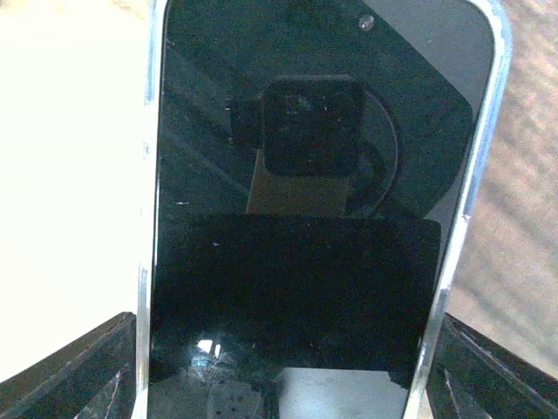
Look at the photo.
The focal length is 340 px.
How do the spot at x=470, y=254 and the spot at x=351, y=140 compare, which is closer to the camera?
the spot at x=351, y=140

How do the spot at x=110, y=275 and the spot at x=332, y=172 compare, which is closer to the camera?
the spot at x=332, y=172

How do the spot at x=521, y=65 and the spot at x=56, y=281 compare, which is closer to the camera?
the spot at x=521, y=65

